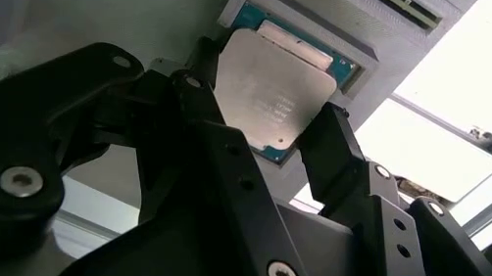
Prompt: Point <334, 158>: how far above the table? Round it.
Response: 4 cm.

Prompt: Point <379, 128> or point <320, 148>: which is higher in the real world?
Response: Point <320, 148>.

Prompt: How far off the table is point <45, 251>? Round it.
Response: 10 cm.

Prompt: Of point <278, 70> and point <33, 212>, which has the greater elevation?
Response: Point <33, 212>.

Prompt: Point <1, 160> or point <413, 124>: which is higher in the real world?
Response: Point <1, 160>.

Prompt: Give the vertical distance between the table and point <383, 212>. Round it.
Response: 7 cm.

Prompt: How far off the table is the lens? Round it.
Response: 14 cm.

